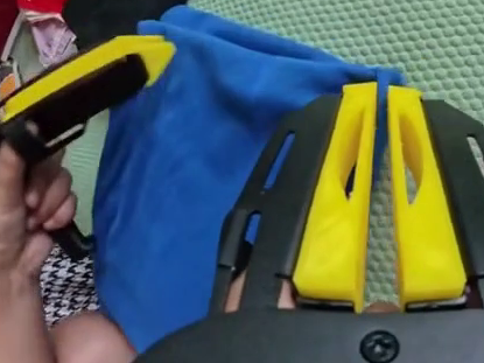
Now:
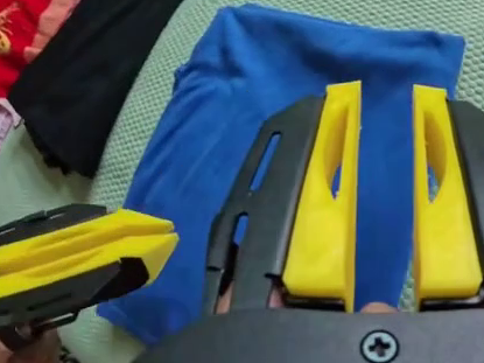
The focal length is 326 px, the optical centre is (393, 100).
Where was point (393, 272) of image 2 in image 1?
hidden
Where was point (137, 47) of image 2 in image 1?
out of view
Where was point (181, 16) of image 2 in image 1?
out of view
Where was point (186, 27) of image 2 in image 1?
out of view
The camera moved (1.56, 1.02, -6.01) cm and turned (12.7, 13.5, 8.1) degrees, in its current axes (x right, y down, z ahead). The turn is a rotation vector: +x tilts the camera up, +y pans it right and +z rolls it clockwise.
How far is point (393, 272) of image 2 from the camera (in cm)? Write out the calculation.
In image 1: hidden, so can't triangulate
Estimated depth ~ 18.8 cm
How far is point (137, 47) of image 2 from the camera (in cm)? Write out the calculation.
In image 1: out of view, so can't triangulate
Estimated depth ~ 30.0 cm
